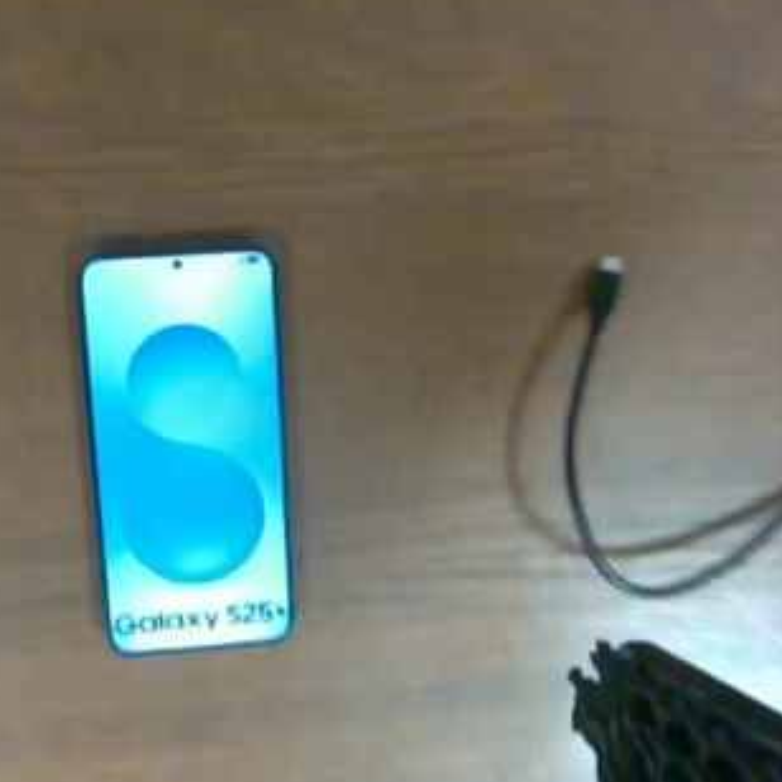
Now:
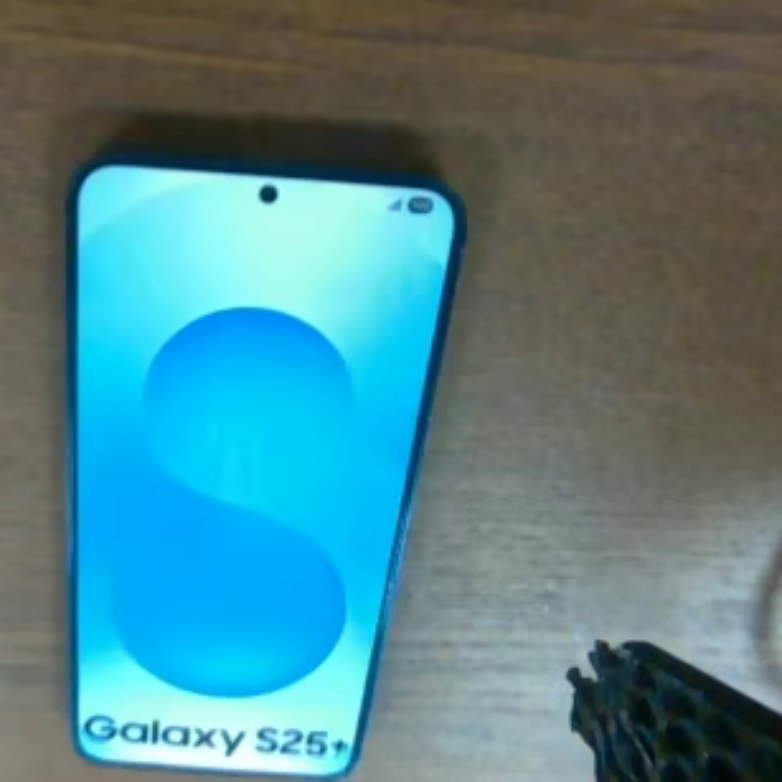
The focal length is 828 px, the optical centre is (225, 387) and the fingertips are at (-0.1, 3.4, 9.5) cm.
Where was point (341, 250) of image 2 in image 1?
[219, 287]
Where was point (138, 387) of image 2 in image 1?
[124, 378]
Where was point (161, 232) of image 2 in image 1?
[127, 290]
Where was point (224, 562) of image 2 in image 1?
[187, 484]
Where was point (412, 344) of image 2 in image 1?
[264, 333]
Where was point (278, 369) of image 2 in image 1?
[198, 357]
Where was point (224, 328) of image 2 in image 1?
[167, 338]
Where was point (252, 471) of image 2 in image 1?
[194, 421]
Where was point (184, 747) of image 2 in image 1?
[181, 630]
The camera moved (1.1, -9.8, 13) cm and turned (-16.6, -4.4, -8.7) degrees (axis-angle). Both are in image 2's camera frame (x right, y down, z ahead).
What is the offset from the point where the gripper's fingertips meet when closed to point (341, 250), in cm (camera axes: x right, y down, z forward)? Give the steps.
In image 1: (219, 287)
Lens distortion: small
With the camera's turn undone = (219, 287) rotated by (16.6, 4.4, 8.7) degrees = (321, 33)
Parallax in y = 33 − 250 = -217 px
Pixels from centre = 33 − 387 = -354 px
Depth = (focal length × move down − pixels from centre × move ahead) ÷ parallax = (828 × (-9.8) − (-354) × 13) ÷ (-217) = (-8114.4 − (-4602)) ÷ (-217) = -3512.4 ÷ (-217) = 16.2 cm
Right of the camera = (x − centre x) × depth ÷ focal length = (341 − 225) × 16.2 ÷ 828 = 2.3 cm
Down from the camera = (y − centre y) × depth ÷ focal length = (250 − 387) × 16.2 ÷ 828 = -2.7 cm
Offset = (right, down, depth) − fingertips = (2.3, -2.7, 16.2) − (-0.1, 3.4, 9.5) = (2.4, -6.1, 6.7) cm
Between the fingers? no
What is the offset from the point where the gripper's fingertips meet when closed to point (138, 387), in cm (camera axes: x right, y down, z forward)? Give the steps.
In image 1: (124, 378)
Lens distortion: small
With the camera's turn undone = (124, 378) rotated by (16.6, 4.4, 8.7) degrees = (206, 121)
Parallax in y = 121 − 387 = -266 px
Pixels from centre = 121 − 387 = -266 px
Depth = (focal length × move down − pixels from centre × move ahead) ÷ parallax = (828 × (-9.8) − (-266) × 13) ÷ (-266) = (-8114.4 − (-3458)) ÷ (-266) = -4656.4 ÷ (-266) = 17.5 cm
Right of the camera = (x − centre x) × depth ÷ focal length = (138 − 225) × 17.5 ÷ 828 = -1.8 cm
Down from the camera = (y − centre y) × depth ÷ focal length = (387 − 387) × 17.5 ÷ 828 = 0.0 cm
Offset = (right, down, depth) − fingertips = (-1.8, 0.0, 17.5) − (-0.1, 3.4, 9.5) = (-1.7, -3.4, 8.0) cm
Between the fingers? no
